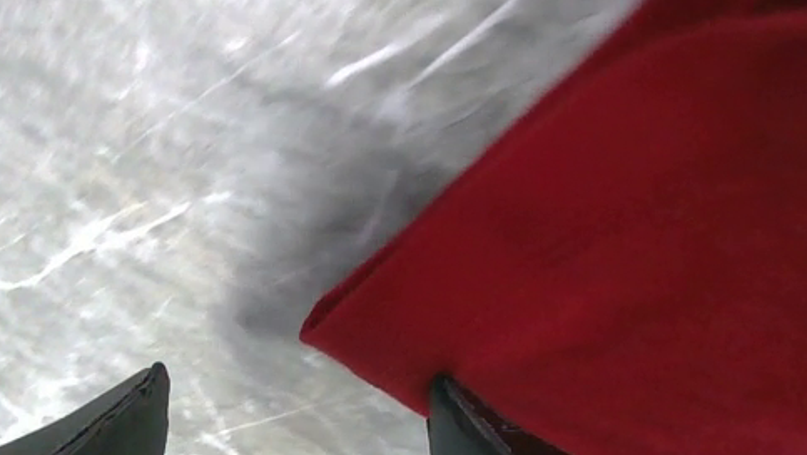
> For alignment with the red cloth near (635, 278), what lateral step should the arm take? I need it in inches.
Should be 2.4 in to the right.
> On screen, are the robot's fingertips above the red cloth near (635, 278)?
No.
